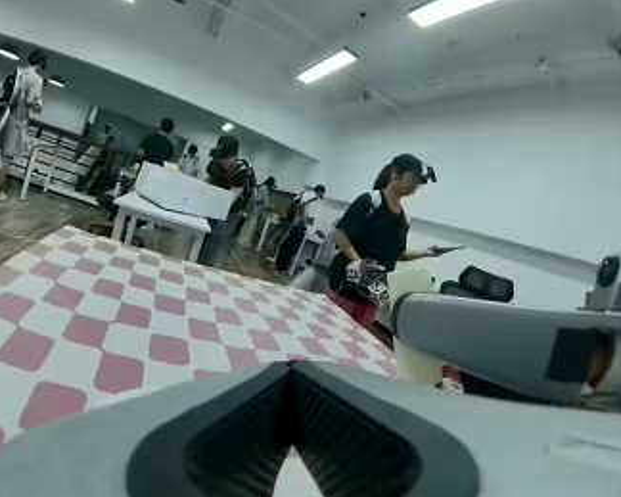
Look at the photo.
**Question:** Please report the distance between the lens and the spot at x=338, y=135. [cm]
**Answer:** 504.2 cm

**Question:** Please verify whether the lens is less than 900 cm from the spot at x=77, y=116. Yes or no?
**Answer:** Yes

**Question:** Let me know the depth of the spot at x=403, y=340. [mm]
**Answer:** 132 mm

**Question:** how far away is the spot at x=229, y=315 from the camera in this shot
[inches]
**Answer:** 26.4 in

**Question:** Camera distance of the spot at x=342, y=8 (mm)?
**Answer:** 2644 mm

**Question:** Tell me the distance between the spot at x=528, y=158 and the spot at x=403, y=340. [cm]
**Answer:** 313.0 cm

